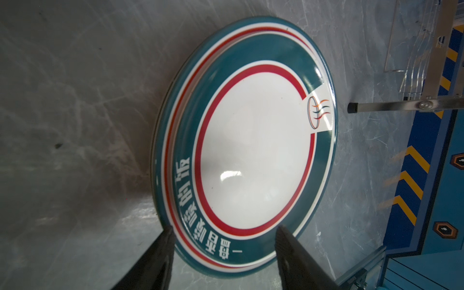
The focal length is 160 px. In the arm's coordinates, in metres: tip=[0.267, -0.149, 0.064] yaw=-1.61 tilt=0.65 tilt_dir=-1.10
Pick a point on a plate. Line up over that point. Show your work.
Plate: pixel (243, 146)
Where the gripper would land: (207, 212)
Error right in the image: about 0.039 m
Error up in the image: about 0.040 m
Image right, in the arm's axes = (cos(yaw), sin(yaw)) = (cos(-1.61), sin(-1.61)) = (-0.039, -0.999)
Image up, in the arm's axes = (-sin(yaw), cos(yaw)) = (0.999, -0.039)
Move = error right * image right + error up * image up = 0.039 * (-0.039, -0.999) + 0.040 * (0.999, -0.039) = (0.038, -0.041) m
Target = tip + move = (0.267, -0.149) + (0.038, -0.041) = (0.305, -0.190) m
Distance to move = sqrt(0.038^2 + (-0.041)^2) = 0.056 m
Already lined up (within 0.02 m)? 0.056 >= 0.02, so no
